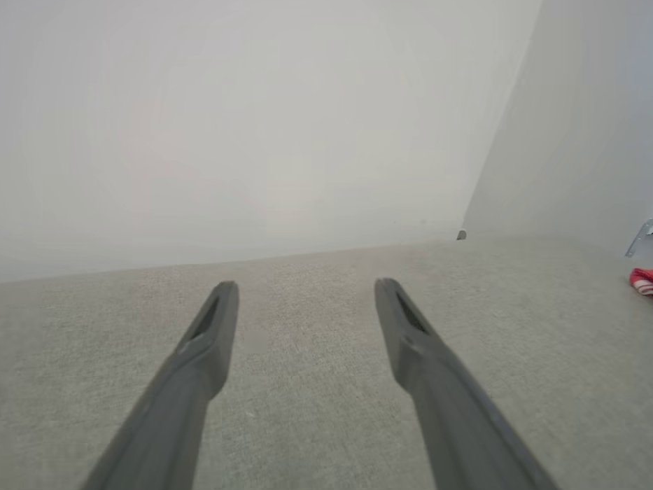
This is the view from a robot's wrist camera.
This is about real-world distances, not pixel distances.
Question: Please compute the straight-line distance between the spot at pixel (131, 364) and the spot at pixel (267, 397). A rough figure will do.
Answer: 4 inches

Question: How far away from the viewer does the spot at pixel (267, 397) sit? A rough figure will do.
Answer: 8 inches

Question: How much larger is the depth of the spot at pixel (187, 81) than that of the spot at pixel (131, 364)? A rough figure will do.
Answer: 7 inches

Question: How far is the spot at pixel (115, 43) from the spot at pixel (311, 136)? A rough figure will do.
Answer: 10 inches

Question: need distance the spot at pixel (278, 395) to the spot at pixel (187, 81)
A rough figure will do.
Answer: 15 inches

